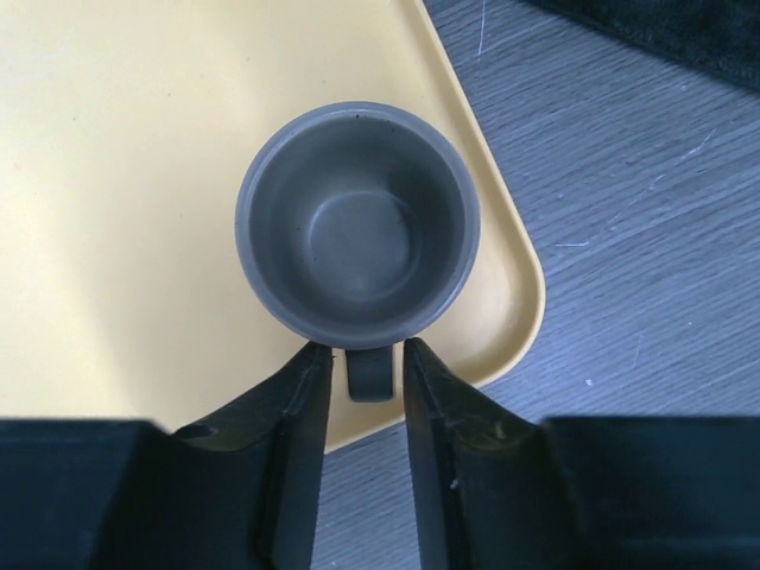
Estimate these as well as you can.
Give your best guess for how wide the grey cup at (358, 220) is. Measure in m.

0.065

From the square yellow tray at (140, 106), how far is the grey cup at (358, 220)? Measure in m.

0.103

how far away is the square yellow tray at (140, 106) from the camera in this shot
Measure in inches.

7.1

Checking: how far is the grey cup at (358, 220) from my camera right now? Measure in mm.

152

